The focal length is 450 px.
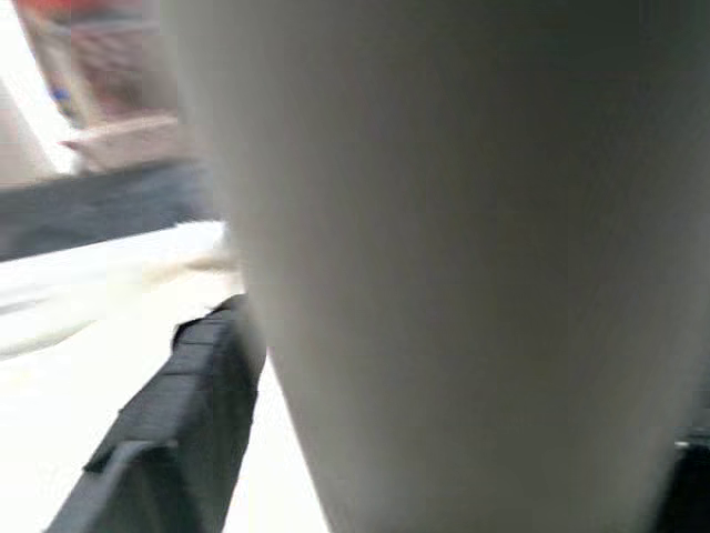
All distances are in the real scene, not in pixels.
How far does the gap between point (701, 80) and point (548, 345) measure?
0.03 meters

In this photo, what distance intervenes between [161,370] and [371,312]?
3.7 centimetres

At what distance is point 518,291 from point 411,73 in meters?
0.03

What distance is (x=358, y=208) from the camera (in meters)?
0.05

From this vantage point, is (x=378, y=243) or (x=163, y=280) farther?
(x=163, y=280)

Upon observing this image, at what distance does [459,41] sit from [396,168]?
12mm

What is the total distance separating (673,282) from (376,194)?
36mm

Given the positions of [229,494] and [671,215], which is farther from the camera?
[229,494]

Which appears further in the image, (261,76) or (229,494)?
(229,494)

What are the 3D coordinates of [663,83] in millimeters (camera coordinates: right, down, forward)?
(27, -16, 39)

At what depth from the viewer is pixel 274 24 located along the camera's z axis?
1.63 inches

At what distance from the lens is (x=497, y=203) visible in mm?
43

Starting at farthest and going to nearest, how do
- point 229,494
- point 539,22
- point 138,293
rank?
point 138,293 > point 229,494 > point 539,22

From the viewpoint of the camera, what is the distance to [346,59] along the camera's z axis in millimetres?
40

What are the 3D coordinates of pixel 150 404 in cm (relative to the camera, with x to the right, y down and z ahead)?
(-2.8, 2.0, 6.2)

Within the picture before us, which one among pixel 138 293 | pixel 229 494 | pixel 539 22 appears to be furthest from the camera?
pixel 138 293

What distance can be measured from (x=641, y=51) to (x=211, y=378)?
6.5 centimetres

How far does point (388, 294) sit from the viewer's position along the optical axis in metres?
0.05

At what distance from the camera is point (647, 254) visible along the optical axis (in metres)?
0.05

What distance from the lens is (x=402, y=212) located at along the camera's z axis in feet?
0.15

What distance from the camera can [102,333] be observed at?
0.801 ft

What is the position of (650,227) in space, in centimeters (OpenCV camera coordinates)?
(3.1, -0.4, 4.6)

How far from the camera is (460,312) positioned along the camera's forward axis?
0.162 feet
